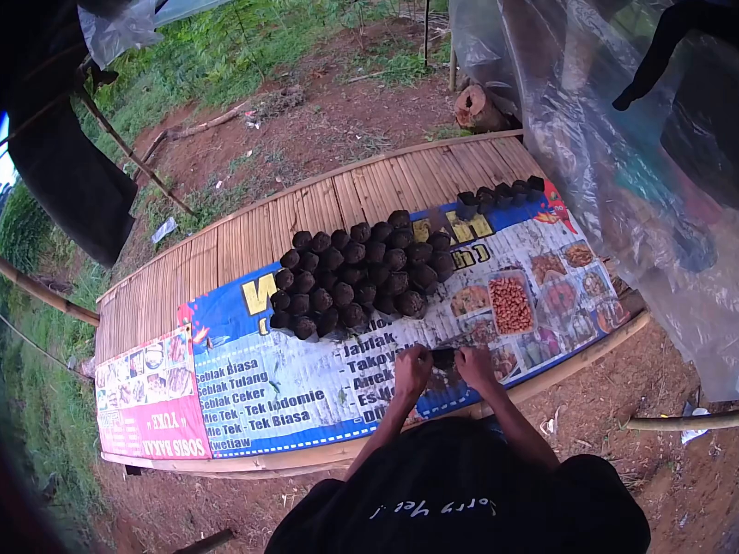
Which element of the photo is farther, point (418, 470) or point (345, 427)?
point (345, 427)

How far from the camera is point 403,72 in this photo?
2.997 m

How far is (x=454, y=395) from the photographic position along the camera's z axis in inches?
25.09

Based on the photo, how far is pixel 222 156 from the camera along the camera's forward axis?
10.081 feet

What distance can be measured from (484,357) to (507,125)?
3.612 feet

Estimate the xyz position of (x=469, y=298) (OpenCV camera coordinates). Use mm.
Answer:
(264, 57, 714)

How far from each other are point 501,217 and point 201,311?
1.055m

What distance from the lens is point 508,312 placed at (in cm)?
65.3

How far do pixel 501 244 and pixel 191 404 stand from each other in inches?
44.65

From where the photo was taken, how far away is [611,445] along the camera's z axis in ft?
3.198

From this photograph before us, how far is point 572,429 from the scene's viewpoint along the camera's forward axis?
108.9 centimetres

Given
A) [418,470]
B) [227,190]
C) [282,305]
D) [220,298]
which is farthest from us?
[227,190]

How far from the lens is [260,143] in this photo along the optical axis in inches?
112.40

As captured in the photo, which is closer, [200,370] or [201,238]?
[200,370]

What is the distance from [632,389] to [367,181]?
186.8 centimetres

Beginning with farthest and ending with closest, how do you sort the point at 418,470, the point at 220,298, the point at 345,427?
the point at 220,298 → the point at 345,427 → the point at 418,470

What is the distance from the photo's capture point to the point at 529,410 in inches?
47.81

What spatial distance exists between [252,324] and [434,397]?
0.573 meters

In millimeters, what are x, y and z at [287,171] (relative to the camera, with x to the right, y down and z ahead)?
(-784, -968, 2439)

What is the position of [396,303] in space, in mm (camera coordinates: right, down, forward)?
(67, 67, 701)

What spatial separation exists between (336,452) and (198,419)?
0.495m

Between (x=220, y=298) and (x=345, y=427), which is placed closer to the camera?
(x=345, y=427)

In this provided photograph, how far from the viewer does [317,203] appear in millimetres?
940
